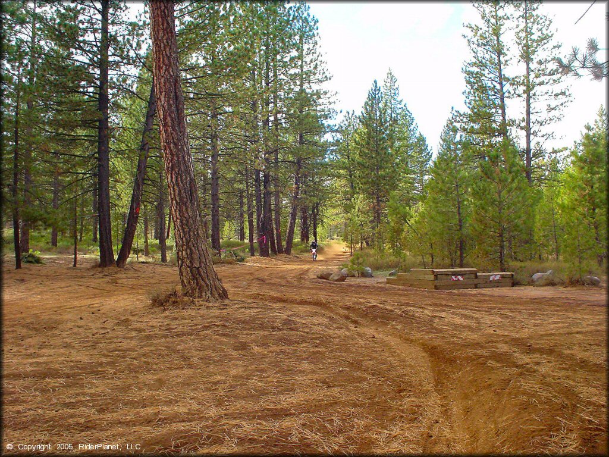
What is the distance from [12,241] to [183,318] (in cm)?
1645

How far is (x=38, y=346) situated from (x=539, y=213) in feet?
48.0

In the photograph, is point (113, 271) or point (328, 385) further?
point (113, 271)

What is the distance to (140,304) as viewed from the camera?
20.7 feet

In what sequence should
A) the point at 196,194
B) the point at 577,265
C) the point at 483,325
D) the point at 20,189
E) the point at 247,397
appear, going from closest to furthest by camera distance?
the point at 247,397 → the point at 483,325 → the point at 196,194 → the point at 577,265 → the point at 20,189

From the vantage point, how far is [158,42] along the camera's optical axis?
239 inches

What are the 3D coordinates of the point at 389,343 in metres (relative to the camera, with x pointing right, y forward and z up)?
(1.06, 4.48, -1.43)

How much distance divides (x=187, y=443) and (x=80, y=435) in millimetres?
666

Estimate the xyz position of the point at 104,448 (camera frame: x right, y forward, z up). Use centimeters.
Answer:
(-114, 207, -126)

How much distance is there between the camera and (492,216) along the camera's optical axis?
38.1ft

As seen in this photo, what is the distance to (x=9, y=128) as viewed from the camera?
36.1 feet

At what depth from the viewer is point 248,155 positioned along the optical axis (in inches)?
728

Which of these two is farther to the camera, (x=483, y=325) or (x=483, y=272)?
(x=483, y=272)

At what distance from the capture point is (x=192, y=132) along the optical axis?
655 inches

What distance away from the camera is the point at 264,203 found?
22.8 meters

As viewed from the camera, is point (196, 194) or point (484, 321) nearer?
point (484, 321)

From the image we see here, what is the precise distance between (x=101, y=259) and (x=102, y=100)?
5695mm

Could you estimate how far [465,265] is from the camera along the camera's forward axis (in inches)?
528

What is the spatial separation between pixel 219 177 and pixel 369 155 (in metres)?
12.0

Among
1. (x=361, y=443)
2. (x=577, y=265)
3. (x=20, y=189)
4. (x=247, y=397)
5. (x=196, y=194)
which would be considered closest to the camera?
(x=361, y=443)

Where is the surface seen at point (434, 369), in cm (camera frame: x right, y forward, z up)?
(130, 361, -141)

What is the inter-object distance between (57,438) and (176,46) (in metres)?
6.02

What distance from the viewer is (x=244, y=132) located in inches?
832
